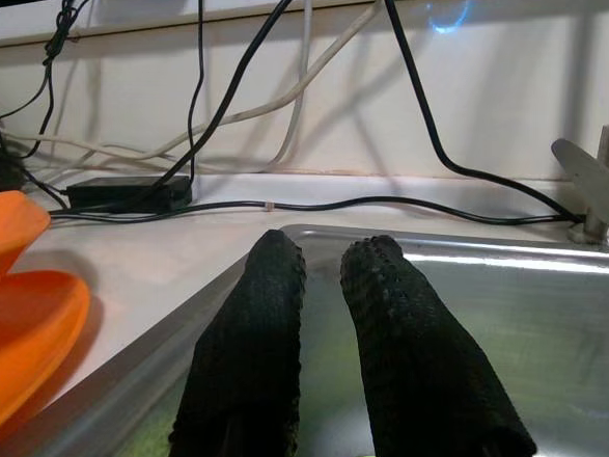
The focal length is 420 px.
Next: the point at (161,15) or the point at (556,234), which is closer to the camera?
point at (556,234)
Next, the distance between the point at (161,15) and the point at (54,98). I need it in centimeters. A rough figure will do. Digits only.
22
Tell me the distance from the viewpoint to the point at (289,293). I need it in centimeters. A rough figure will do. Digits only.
8
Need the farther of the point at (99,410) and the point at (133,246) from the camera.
point at (133,246)
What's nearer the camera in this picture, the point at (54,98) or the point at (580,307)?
point at (580,307)
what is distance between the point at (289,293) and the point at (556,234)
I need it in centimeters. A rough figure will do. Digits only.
35
